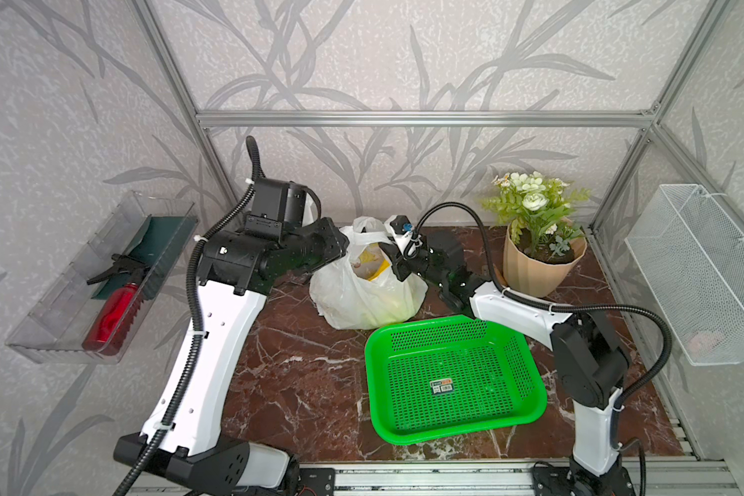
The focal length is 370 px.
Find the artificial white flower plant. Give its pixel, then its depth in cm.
(535, 207), 85.7 cm
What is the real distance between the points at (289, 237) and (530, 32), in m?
0.723
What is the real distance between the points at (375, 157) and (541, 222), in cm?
50.0
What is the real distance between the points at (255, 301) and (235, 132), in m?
0.749
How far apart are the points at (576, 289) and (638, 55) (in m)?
0.605
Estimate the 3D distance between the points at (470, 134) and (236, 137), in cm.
64.5
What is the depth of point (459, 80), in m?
0.910
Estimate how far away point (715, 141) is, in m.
0.807
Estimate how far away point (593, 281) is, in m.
1.094
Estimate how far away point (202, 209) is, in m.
1.031
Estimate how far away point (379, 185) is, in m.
1.154
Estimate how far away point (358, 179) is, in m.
1.137
